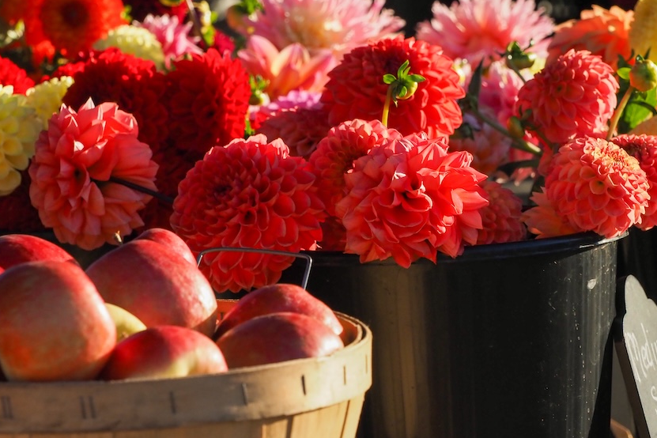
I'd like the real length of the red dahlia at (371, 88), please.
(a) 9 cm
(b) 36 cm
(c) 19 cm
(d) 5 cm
(a)
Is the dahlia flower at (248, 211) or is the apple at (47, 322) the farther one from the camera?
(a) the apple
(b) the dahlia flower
(b)
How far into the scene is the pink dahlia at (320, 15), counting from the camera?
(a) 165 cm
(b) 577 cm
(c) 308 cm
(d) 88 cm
(a)
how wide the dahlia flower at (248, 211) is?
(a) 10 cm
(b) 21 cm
(a)
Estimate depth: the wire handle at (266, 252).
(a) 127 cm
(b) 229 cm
(a)
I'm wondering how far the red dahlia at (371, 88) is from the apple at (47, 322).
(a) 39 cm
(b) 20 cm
(a)
